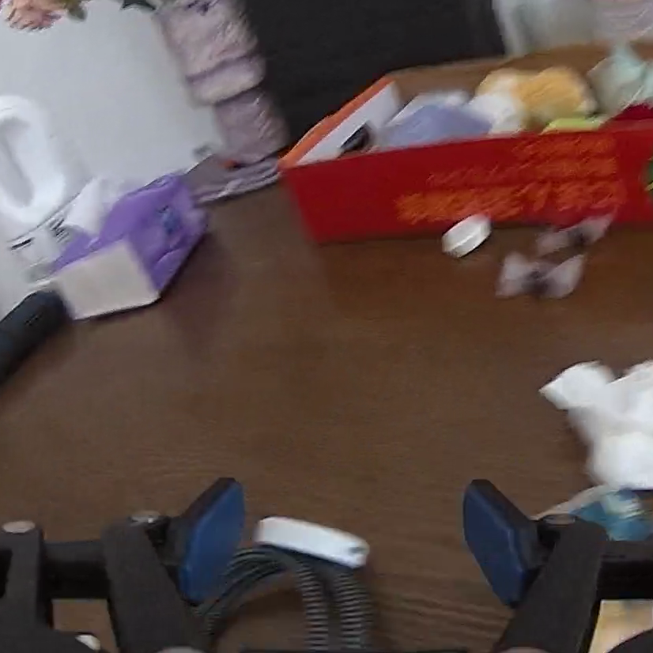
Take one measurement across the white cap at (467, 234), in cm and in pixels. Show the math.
Actual size ≈ 3.7 cm
Endpoints: (444, 253), (489, 219)
Size in pixels = √((489 − 444)² + (253 − 219)²) = 56 px
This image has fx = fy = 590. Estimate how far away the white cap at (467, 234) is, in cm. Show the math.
Distance = focal length × actual size ÷ size in pixels = 590 × 3.7 ÷ 56 = 39.0 cm
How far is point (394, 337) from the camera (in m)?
0.331
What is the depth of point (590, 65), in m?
0.458
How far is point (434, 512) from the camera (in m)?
0.231
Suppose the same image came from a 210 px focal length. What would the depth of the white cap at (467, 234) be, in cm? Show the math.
Distance = focal length × actual size ÷ size in pixels = 210 × 3.7 ÷ 56 = 13.9 cm
